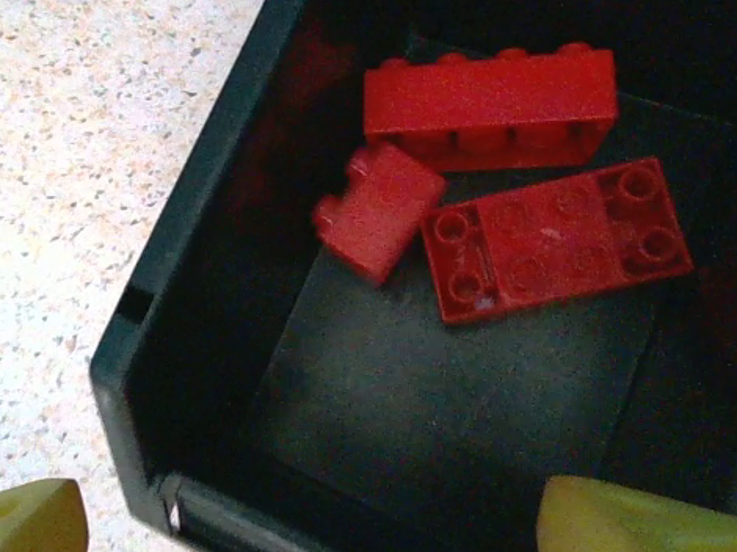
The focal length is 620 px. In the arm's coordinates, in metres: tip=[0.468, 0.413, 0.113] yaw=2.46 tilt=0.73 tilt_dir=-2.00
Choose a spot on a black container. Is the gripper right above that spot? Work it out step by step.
Black container: pixel (188, 259)
Going straight down, the gripper lands at: (378, 473)
Gap right in the picture ~ -0.029 m
Gap up in the picture ~ 0.047 m
Picture right, in the arm's axes = (cos(yaw), sin(yaw)) = (cos(2.46), sin(2.46)) = (-0.777, 0.630)
Picture up, in the arm's axes = (-sin(yaw), cos(yaw)) = (-0.630, -0.777)
Move = gap right * picture right + gap up * picture up = -0.029 * (-0.777, 0.630) + 0.047 * (-0.630, -0.777) = (-0.007, -0.055) m
New position = tip + move = (0.468, 0.413) + (-0.007, -0.055) = (0.461, 0.358) m
Distance to move = sqrt((-0.007)**2 + (-0.055)**2) = 0.055 m
Lined up (within 0.02 m)? 0.055 >= 0.02, so no
